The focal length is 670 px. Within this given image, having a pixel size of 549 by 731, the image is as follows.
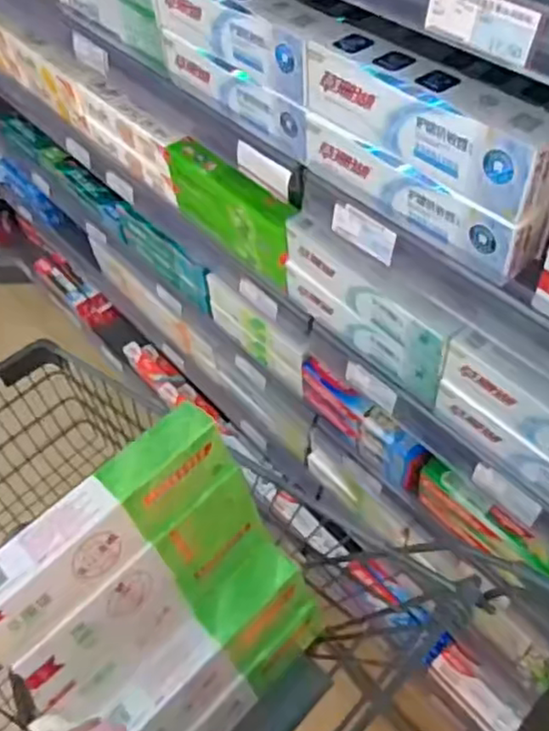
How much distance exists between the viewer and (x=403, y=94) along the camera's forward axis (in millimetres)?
487

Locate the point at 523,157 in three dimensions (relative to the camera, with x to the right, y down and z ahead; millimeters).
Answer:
(164, -137, 433)

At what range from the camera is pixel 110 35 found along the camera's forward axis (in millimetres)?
787

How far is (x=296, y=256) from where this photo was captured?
76.8 cm

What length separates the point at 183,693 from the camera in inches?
24.36

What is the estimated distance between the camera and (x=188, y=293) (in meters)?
1.14

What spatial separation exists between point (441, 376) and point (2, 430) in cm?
70.7

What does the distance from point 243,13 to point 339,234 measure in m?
0.21

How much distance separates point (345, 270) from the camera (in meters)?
0.69

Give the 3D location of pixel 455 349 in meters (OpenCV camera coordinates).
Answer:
(0.171, -0.015, 0.631)

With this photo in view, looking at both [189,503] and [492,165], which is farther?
[189,503]

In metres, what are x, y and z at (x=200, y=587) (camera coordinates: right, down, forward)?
(-0.069, 0.208, 0.638)

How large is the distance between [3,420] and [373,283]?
662mm

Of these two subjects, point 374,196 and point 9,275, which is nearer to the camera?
point 374,196

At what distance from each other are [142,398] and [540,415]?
1270 millimetres

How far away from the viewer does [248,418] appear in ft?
4.20

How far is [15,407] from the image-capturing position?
1054mm

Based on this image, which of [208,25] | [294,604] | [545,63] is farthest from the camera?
[294,604]

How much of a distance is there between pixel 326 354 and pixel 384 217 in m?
0.29

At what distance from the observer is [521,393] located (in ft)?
1.95

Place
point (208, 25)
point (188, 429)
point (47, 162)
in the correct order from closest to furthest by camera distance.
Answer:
1. point (188, 429)
2. point (208, 25)
3. point (47, 162)

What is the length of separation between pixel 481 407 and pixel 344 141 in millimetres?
286

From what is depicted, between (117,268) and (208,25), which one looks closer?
(208,25)
